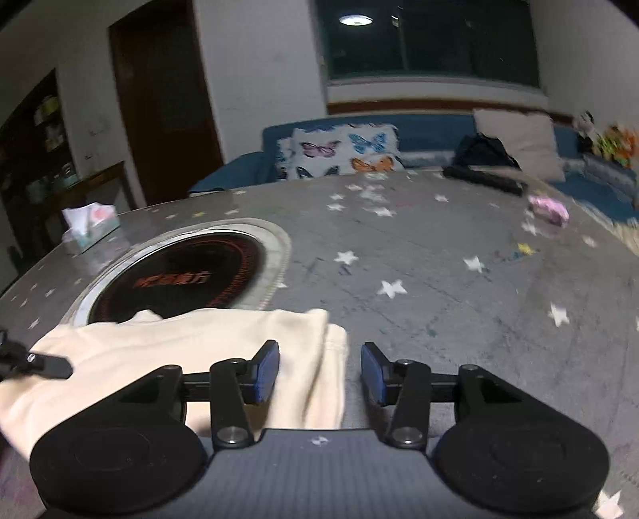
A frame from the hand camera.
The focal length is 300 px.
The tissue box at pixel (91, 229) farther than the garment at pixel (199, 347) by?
Approximately 30.8 cm.

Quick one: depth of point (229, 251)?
I'd say 36.0 cm.

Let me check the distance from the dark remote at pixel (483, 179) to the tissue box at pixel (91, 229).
Roughly 76.1 cm in a straight line.

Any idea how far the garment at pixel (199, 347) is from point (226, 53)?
Close to 216.7 cm.

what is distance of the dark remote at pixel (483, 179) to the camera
It's about 43.1 cm away.

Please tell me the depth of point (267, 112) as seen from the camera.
Close to 178.4 cm.

